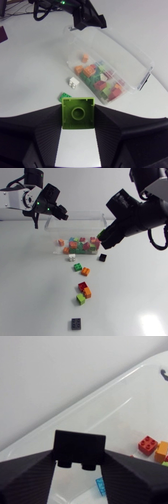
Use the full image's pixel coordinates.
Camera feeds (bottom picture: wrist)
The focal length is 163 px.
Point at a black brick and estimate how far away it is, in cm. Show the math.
Location: (78, 448)
Endpoints: (77, 462), (81, 433)
Span in the image = √((81 - 77)² + (462 - 433)²) = 29 px
Real span ≈ 1.9 cm
Distance from the camera = focal length × real span / span in the image = 163 × 1.9 / 29 = 10.7 cm
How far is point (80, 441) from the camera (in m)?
0.100
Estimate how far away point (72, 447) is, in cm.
10.0
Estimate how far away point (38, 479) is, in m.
0.070
